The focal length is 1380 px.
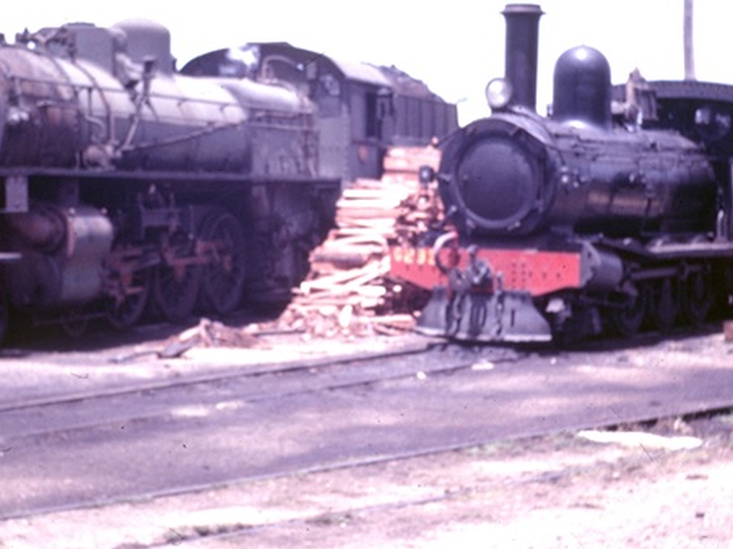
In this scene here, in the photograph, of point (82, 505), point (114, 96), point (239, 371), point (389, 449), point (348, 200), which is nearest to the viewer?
point (82, 505)

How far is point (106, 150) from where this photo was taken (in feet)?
50.1

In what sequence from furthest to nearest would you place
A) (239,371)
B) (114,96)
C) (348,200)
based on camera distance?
(348,200)
(114,96)
(239,371)

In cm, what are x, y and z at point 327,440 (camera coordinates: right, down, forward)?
(-27, 113, 938)

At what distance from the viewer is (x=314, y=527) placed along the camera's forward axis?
6.83 metres

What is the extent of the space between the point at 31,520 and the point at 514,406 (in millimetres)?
4953

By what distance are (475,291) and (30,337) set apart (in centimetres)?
512

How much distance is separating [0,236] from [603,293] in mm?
6541

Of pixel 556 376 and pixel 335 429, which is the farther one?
pixel 556 376

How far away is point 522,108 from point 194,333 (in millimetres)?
4407

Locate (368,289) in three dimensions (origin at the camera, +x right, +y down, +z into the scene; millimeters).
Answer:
(19, 196, 17546)

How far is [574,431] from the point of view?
9.59 m

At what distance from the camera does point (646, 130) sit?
17.0m

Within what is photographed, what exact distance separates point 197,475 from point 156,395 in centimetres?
331

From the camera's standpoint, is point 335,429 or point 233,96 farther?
point 233,96

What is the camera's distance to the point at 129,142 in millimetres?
15729

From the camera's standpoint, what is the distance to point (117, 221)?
15958mm

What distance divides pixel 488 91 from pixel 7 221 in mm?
5389

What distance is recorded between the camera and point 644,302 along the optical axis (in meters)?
16.3

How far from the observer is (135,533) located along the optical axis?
21.9 ft

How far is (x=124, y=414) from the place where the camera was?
1028 cm

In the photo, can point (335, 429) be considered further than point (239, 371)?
No

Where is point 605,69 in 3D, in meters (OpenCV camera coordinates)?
(2.75, -2.37, 15.94)
